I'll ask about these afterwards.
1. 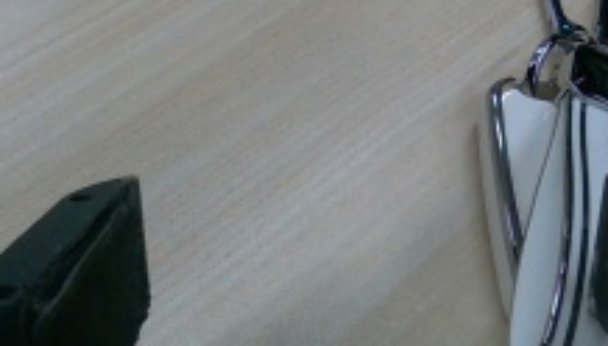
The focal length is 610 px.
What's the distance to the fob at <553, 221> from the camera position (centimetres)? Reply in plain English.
Roughly 12.1 cm from the viewpoint.

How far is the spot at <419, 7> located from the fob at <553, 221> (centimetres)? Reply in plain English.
Roughly 8.6 cm in a straight line.

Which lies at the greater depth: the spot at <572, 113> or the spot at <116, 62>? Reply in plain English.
The spot at <116, 62> is deeper.

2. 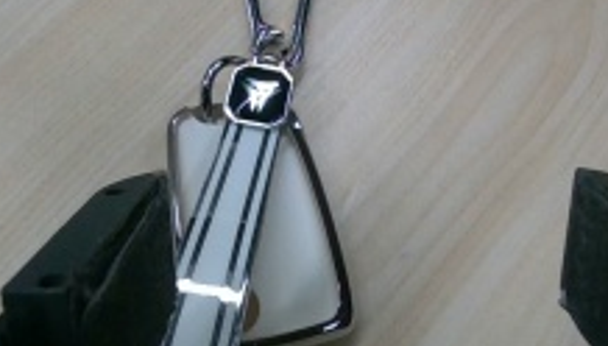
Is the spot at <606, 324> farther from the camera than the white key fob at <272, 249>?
no

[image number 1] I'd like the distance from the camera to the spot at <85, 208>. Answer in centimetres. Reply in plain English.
Looks like 8.4 cm.

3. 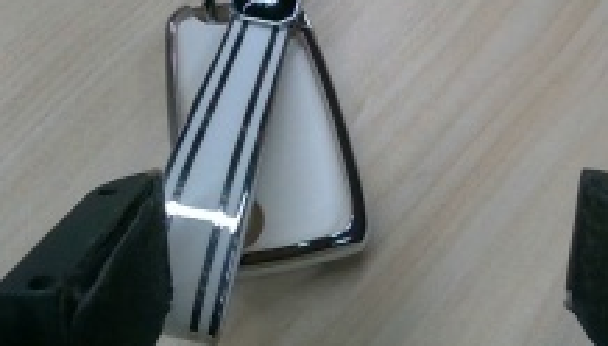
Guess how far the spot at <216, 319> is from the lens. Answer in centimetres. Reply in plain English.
Roughly 9.0 cm from the viewpoint.

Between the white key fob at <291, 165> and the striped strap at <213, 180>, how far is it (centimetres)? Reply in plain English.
About 2.3 cm apart.

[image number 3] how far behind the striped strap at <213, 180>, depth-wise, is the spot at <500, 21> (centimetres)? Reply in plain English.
4.7 cm more distance.

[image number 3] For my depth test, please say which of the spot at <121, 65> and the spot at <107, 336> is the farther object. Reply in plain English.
The spot at <121, 65> is further away.

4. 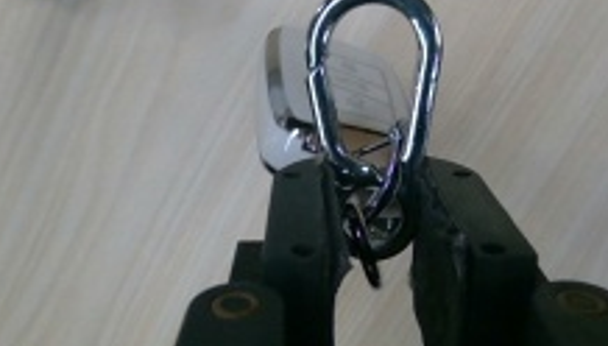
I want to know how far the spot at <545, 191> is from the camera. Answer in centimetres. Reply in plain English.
Roughly 21.6 cm from the viewpoint.

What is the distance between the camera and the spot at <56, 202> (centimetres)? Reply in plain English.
The spot at <56, 202> sits about 25.4 cm away.

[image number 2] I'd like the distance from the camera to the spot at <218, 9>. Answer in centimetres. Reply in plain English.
Its depth is about 19.1 cm.

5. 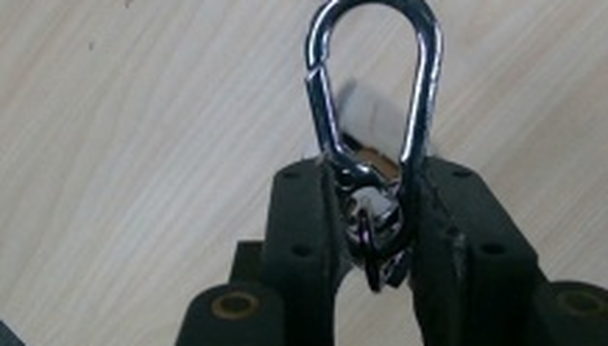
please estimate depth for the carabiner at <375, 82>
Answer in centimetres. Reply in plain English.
It's 30.1 cm away.

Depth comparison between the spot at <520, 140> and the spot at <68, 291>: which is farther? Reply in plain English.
I think the spot at <68, 291>.

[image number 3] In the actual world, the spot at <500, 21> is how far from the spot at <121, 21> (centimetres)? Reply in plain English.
About 10.2 cm.

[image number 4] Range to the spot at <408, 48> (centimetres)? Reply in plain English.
Close to 21.9 cm.

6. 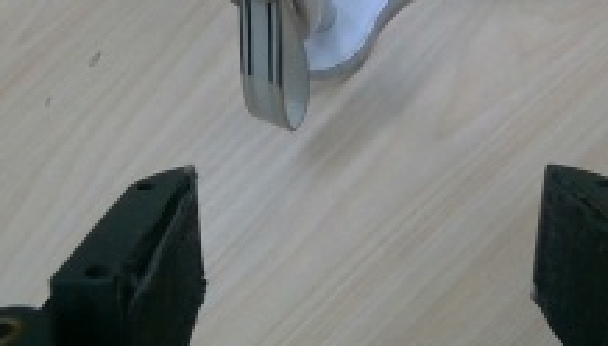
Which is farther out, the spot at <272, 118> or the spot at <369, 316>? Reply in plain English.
I'd go with the spot at <369, 316>.

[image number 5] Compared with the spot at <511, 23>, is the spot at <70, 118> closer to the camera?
no

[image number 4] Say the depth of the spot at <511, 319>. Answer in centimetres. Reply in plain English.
7.3 cm, roughly.

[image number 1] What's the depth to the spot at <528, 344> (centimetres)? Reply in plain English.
10.6 cm.

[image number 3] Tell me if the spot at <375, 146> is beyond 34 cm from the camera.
no

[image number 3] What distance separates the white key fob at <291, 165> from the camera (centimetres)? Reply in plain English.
Maybe 13.3 cm.

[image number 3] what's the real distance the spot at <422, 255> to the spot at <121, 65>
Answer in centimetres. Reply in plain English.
Around 9.0 cm.

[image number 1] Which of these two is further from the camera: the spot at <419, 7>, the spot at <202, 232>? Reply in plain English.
The spot at <419, 7> is the more distant one.

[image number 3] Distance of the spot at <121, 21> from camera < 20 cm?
yes

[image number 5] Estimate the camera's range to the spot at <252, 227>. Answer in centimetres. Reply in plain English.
Roughly 31.6 cm.

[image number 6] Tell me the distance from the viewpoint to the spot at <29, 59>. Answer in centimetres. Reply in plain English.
Close to 31.7 cm.

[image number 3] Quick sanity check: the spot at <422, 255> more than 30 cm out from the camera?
no

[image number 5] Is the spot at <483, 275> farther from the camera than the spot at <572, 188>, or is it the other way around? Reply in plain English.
The farther one is the spot at <572, 188>.

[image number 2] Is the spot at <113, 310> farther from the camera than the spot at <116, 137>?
no

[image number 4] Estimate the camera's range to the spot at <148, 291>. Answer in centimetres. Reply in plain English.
The depth is 25.1 cm.

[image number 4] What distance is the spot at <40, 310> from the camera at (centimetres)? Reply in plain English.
The camera is 26.2 cm from the spot at <40, 310>.

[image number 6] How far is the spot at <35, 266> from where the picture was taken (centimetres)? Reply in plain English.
Somewhere near 30.3 cm.

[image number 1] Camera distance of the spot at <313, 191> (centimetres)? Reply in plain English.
Approximately 14.9 cm.

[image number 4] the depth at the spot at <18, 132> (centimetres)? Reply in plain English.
It's roughly 25.3 cm from the lens.

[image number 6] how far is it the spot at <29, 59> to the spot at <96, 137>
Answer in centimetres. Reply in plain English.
About 5.8 cm apart.

